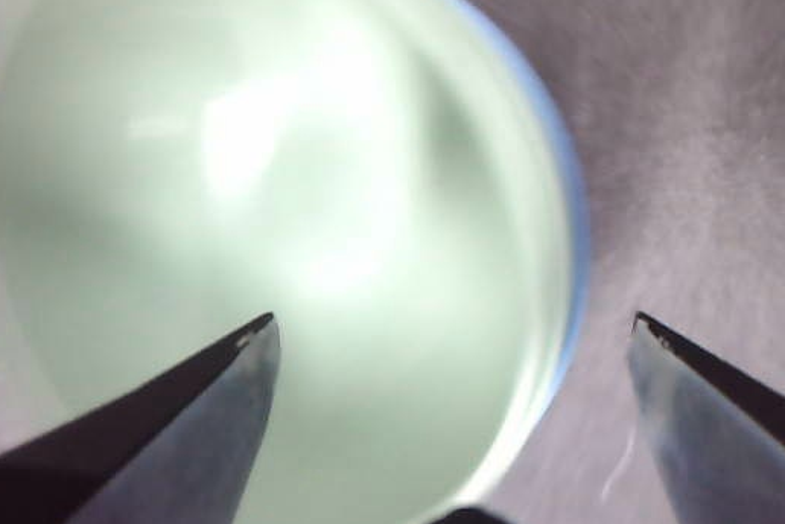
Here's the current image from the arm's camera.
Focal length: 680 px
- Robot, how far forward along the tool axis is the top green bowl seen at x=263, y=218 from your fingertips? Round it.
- 7 centimeters
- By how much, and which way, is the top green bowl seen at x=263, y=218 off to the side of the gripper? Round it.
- left 6 centimeters
